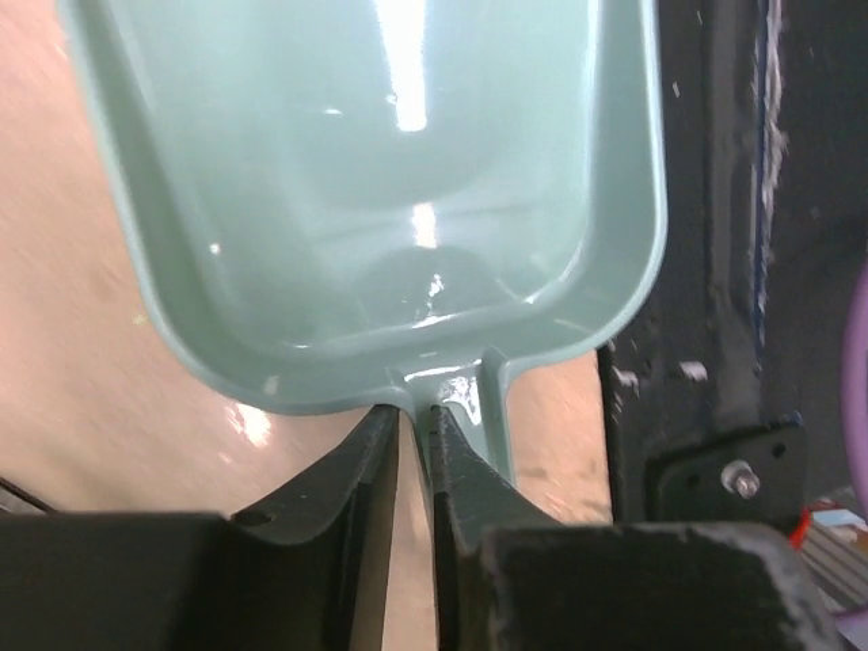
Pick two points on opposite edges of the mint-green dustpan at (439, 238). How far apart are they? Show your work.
Real size ≈ 15.0 cm
Edge pixels: (126, 238), (663, 238)
Apparent size = 663 - 126 = 537 px
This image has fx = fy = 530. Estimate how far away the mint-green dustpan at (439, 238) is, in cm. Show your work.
Depth = focal length * real size / apparent size = 530 * 15.0 / 537 = 14.8 cm
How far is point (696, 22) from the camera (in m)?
0.159
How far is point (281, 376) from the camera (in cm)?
15.6
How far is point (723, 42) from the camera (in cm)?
16.3
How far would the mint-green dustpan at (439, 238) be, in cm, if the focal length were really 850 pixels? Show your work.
Depth = focal length * real size / apparent size = 850 * 15.0 / 537 = 23.7 cm
